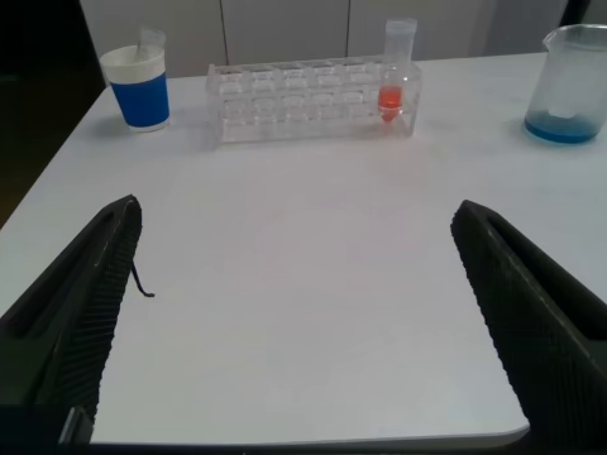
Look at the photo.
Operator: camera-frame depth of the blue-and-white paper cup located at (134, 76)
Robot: 48.2 centimeters
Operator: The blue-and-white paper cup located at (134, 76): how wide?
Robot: 6.3 centimeters
